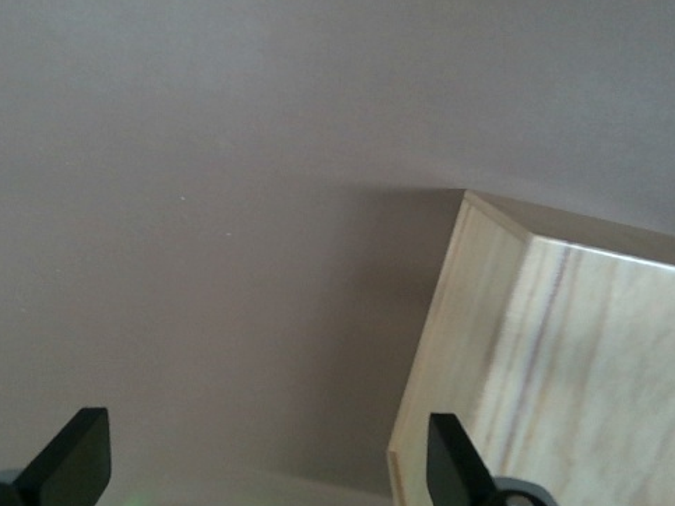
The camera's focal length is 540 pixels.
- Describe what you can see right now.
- I see a pale, box-shaped wooden object on the right against a plain greyish surface, with my two dark gripper fingers at the bottom.
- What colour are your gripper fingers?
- Black
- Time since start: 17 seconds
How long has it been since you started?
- 17 seconds
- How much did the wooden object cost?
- I can't tell its price from the photo.
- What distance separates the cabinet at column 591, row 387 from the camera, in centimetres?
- 44.1 centimetres.
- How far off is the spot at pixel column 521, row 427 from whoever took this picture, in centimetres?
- 44.9 centimetres.
